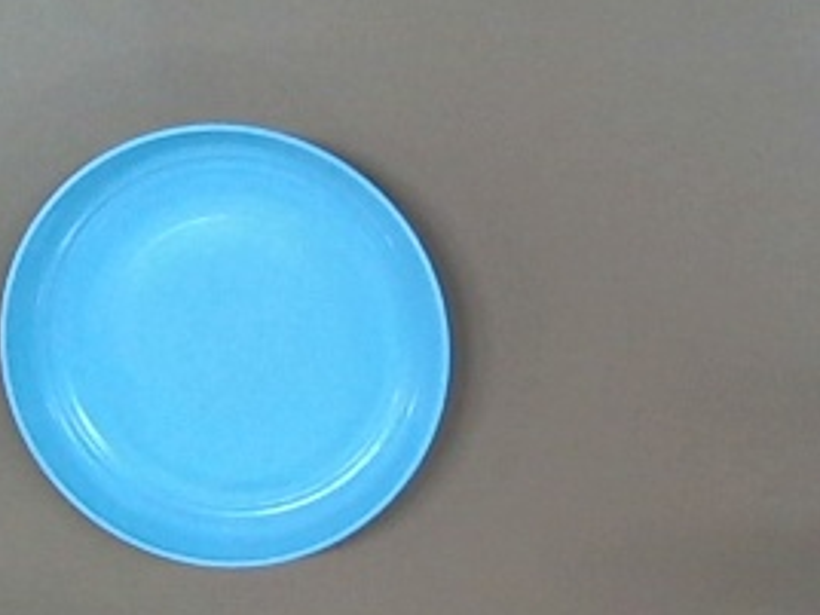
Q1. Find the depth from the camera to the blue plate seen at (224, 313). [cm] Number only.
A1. 53.9

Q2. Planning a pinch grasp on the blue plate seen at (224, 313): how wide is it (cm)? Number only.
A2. 20.1

